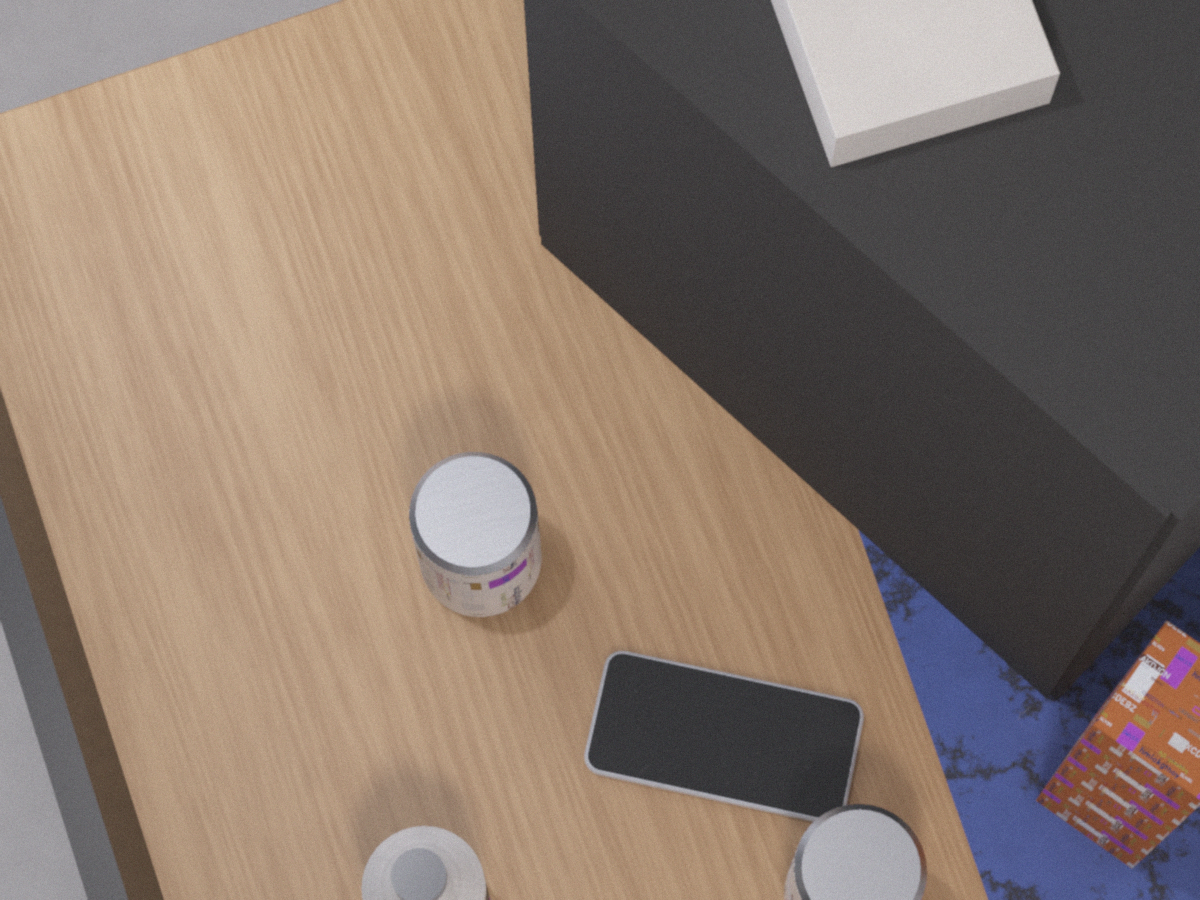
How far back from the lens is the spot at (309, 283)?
~1.90 m
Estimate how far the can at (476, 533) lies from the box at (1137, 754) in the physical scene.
~0.40 m
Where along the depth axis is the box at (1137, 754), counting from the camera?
~1.58 m
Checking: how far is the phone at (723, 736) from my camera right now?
~1.81 m
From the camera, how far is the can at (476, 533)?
~1.74 m
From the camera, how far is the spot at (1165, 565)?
~1.65 m
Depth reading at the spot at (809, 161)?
~1.48 m
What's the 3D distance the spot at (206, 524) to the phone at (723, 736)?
~0.34 m
